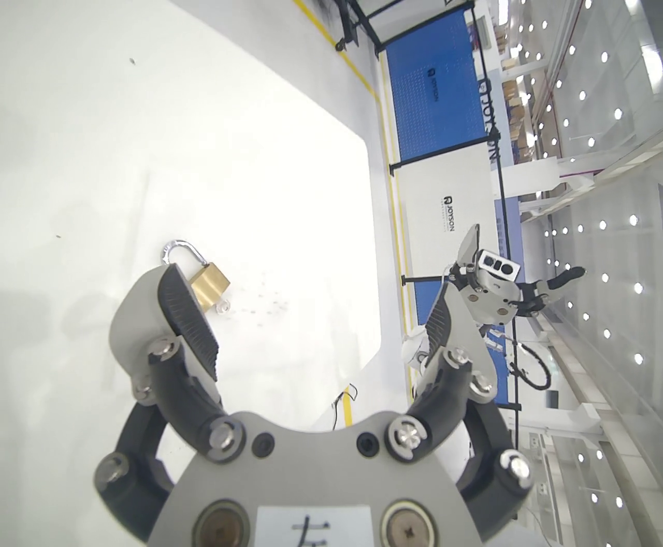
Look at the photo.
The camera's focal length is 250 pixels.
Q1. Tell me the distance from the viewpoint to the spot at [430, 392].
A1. 7.5 cm

